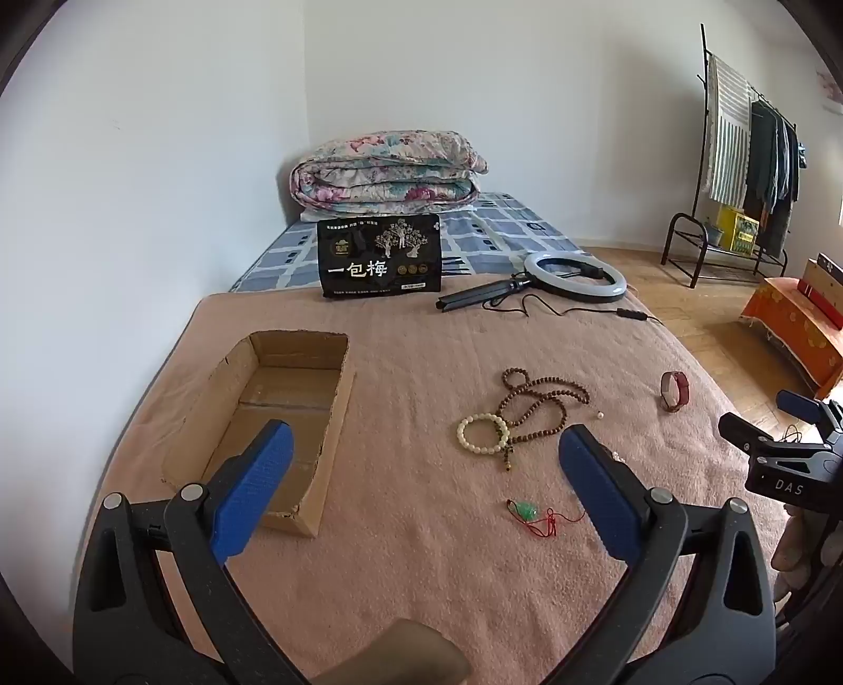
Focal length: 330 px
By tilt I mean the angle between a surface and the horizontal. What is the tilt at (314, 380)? 1°
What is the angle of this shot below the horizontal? 36°
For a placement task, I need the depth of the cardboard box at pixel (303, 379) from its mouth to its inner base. 55 mm
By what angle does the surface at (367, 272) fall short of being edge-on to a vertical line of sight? 20°
